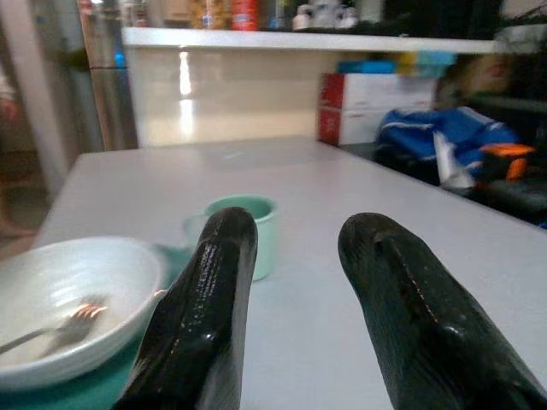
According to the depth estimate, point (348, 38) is 0.892m from the camera.
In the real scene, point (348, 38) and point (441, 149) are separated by 0.377m, point to point.
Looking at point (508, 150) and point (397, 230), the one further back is point (508, 150).
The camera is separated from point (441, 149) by 0.762m.
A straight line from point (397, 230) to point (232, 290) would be 0.042m long.
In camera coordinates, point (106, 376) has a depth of 0.229m.
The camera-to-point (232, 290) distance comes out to 0.064m.
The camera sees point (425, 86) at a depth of 1.053m.
